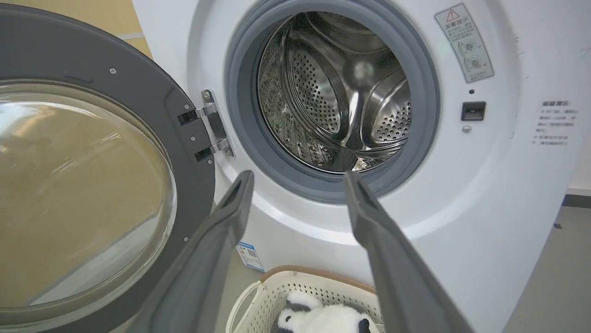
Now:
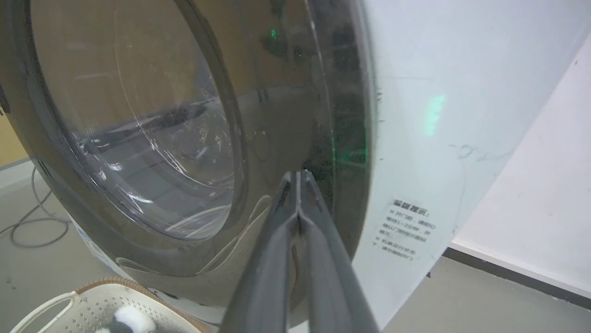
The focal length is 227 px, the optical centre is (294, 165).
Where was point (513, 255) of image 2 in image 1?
out of view
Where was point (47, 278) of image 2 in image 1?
[217, 289]
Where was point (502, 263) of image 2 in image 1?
out of view
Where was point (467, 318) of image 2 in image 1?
out of view
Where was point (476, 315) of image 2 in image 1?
out of view
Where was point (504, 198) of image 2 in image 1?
out of view
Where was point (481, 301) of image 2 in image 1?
out of view
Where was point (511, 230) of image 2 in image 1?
out of view
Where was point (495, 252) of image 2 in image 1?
out of view
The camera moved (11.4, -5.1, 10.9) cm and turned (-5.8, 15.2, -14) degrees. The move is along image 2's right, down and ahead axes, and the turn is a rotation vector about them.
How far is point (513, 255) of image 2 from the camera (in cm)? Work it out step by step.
Same point in image 1: out of view, so can't triangulate
Depth ≈ 64.4 cm
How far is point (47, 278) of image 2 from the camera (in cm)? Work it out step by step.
Same point in image 1: (217, 289)
Lens distortion: too large to triangulate
Depth ≈ 50.1 cm
